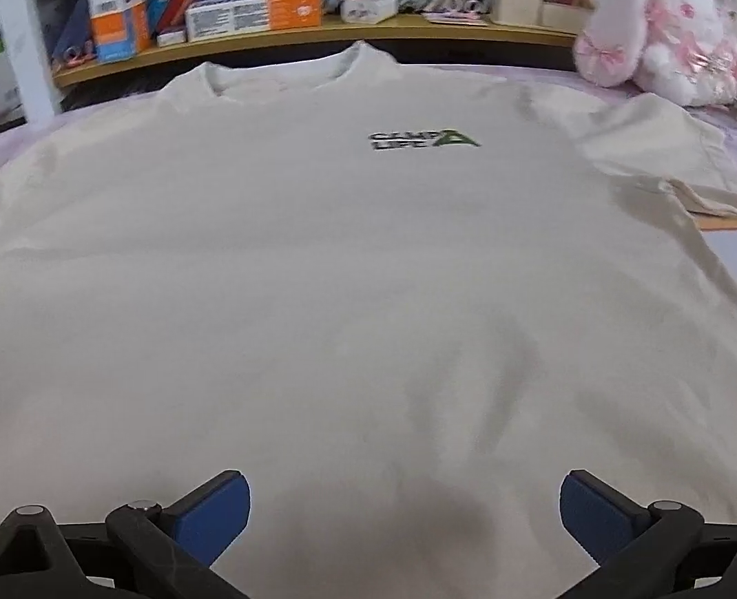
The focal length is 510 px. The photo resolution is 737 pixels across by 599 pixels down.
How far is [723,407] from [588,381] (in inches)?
2.79

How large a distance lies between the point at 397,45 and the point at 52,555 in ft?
1.94

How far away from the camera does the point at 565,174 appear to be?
1.116 ft

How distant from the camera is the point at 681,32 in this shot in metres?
0.43

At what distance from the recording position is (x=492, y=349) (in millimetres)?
222

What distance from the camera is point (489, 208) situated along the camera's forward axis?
0.30 m

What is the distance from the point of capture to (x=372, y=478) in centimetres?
17.7

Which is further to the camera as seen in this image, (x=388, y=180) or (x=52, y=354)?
(x=388, y=180)

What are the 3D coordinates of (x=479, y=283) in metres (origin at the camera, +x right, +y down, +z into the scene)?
(0.055, -0.009, 0.253)

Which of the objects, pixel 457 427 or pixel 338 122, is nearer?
pixel 457 427

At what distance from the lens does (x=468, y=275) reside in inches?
10.14

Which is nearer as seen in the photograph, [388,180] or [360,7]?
[388,180]

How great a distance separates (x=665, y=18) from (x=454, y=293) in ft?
1.49

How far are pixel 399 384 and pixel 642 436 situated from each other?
0.345 feet

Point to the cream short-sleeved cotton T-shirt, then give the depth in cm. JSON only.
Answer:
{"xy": [351, 282], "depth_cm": 25.4}

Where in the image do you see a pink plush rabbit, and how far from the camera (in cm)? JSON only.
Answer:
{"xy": [662, 51], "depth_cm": 45.0}

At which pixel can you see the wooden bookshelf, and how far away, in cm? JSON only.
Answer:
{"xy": [322, 34], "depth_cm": 50.8}

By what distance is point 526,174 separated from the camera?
1.102 ft

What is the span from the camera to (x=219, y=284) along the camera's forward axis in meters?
0.25

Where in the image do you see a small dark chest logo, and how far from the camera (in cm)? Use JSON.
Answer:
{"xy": [423, 140], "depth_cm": 36.9}

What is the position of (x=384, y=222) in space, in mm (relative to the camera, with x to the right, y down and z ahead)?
(9, -44, 291)
